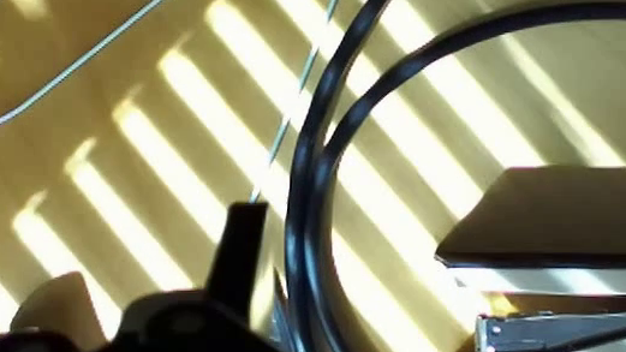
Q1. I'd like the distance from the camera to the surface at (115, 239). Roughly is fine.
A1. about 359 millimeters

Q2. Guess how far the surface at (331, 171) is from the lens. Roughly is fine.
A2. about 363 millimeters

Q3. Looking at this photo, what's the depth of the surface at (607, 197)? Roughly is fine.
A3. about 369 millimeters

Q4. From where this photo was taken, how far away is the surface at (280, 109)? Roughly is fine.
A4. about 365 millimeters

